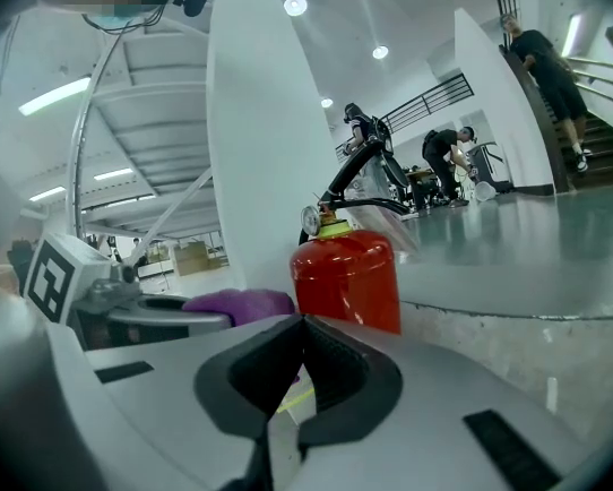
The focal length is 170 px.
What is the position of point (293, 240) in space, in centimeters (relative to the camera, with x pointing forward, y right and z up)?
(29.1, -2.2, 0.8)

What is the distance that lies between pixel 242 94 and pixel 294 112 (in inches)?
4.47

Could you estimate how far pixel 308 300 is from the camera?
186mm

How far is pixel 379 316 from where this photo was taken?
16.5 centimetres

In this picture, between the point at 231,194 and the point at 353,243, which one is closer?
the point at 353,243

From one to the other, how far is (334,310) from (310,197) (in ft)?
0.698

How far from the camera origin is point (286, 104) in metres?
0.290

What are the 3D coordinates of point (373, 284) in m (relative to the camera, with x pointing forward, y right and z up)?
(0.161, 0.066, -0.039)

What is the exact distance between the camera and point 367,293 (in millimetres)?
161

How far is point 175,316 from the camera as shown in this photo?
119mm

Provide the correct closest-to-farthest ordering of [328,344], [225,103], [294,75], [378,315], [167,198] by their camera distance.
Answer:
[328,344]
[378,315]
[225,103]
[294,75]
[167,198]

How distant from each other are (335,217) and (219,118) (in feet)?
0.852

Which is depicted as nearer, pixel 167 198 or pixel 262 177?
pixel 262 177

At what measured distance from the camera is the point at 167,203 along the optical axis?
0.399m

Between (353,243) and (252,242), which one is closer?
(353,243)

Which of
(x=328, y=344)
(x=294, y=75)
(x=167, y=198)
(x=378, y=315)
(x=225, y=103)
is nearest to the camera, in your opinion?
(x=328, y=344)

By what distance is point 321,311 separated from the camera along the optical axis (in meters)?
0.176

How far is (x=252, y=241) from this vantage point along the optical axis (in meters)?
0.257

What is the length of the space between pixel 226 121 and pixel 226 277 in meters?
1.195

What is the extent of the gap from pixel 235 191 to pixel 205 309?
17.8cm

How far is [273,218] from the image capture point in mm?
275

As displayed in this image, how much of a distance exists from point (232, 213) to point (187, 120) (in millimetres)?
708

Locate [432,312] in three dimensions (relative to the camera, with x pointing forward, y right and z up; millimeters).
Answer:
(183, 158, -88)
